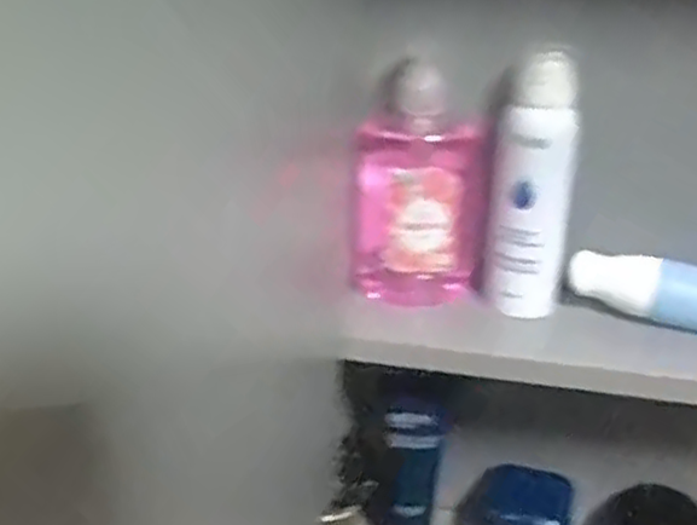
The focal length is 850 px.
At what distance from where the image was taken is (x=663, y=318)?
1.649 ft

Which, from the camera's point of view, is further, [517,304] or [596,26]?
[517,304]

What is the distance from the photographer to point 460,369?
0.485 m

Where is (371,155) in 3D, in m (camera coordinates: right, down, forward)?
(0.014, -0.064, 0.512)

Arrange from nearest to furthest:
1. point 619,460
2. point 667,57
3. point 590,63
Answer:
point 667,57 → point 590,63 → point 619,460

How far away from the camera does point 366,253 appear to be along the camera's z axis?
54.0cm

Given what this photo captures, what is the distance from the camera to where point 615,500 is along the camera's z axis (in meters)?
0.592

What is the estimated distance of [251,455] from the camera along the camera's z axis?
0.663 metres

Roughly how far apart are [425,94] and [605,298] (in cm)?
16.5

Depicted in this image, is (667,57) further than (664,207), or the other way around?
(664,207)

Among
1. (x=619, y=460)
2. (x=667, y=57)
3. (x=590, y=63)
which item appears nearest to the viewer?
(x=667, y=57)

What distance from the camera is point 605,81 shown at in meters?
0.450

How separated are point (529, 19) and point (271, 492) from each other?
0.407 meters

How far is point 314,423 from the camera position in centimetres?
66.5

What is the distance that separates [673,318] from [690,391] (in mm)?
55

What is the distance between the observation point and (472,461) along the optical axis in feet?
2.086

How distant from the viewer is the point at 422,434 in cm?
55.8

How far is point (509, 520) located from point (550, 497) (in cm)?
3.4

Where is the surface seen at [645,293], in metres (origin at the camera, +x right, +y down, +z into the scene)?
(0.178, 0.018, 0.503)

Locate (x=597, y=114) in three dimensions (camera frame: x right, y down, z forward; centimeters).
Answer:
(14.1, -8.4, 48.2)

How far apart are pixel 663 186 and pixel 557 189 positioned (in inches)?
3.07

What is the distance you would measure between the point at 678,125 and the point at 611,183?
0.299 feet

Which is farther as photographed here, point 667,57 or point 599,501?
point 599,501
